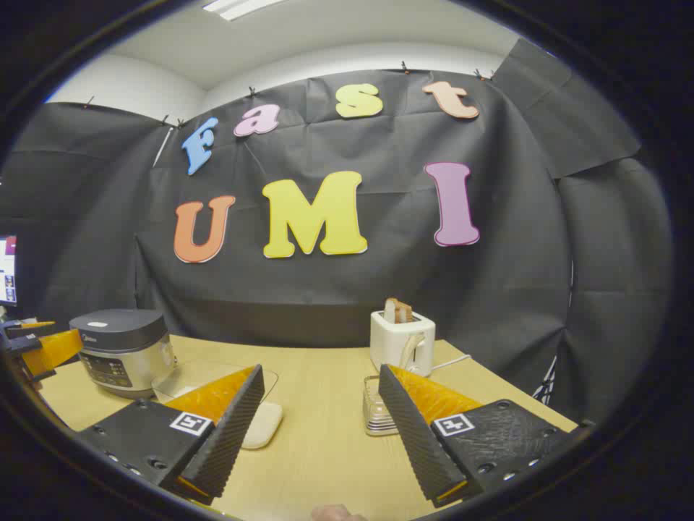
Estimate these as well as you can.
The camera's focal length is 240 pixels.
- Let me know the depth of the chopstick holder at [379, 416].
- 28.0 centimeters
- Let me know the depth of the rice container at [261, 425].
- 27.5 centimeters
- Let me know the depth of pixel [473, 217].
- 66.8 centimeters
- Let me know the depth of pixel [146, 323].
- 35.4 centimeters
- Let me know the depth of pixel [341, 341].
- 75.0 centimeters
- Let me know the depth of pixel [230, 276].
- 79.2 centimeters
